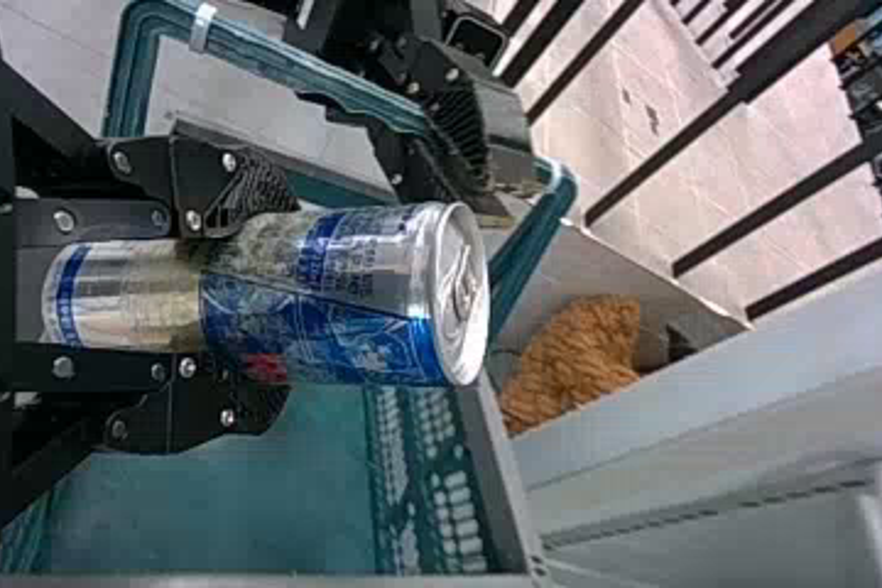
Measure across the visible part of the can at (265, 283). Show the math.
True size ≈ 4.8 cm
Opposite edges: (265, 214), (265, 380)
Apparent size = 380 − 214 = 166 px
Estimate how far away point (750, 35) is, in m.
2.610
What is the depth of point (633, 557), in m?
0.427
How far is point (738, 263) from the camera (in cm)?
151.7
